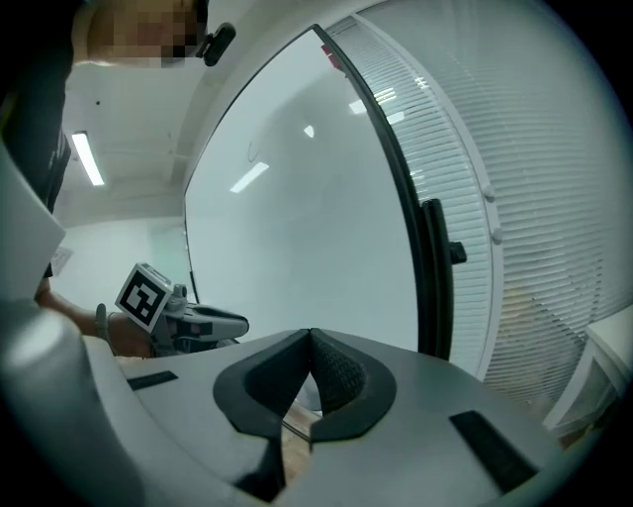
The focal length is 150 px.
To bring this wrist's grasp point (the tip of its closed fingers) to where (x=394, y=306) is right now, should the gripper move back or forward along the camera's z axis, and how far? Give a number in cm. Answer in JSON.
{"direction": "forward", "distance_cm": 6.2}

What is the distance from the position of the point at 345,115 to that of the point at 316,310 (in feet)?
1.02

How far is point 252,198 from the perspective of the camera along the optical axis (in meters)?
0.32

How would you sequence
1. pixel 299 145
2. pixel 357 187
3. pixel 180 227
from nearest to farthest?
pixel 357 187 < pixel 299 145 < pixel 180 227

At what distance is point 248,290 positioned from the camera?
0.37 m

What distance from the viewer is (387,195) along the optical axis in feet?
0.53

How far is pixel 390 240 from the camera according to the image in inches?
6.52

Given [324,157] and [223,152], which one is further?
[223,152]

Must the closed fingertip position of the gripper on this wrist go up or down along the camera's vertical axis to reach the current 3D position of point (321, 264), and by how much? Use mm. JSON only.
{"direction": "up", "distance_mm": 36}

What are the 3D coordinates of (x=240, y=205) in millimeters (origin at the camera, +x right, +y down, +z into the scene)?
(-191, -124, 350)

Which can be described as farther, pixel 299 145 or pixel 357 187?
pixel 299 145

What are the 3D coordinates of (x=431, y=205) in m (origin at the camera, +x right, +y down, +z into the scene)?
(0.117, -0.049, 0.124)

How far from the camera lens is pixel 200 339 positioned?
0.17 m

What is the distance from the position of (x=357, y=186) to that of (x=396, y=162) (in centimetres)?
5.6

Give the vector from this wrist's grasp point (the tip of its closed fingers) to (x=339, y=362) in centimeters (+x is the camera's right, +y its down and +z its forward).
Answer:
(2.0, 0.5, -3.8)

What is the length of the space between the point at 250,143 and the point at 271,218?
0.731 feet

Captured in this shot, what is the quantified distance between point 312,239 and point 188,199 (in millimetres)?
1005

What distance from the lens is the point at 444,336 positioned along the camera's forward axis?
123 millimetres

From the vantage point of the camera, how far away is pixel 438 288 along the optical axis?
12.8 cm

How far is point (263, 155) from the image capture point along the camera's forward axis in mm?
282

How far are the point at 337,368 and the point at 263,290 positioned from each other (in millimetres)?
290

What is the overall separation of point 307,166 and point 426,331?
0.28 metres

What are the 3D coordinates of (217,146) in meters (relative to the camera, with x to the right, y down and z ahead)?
(-0.378, -0.414, 0.438)

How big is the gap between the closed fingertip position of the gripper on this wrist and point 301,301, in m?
0.16

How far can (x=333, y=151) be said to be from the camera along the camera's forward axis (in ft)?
0.63

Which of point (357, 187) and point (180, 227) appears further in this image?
point (180, 227)

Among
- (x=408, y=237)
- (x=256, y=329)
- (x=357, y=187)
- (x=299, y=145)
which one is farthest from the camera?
(x=256, y=329)
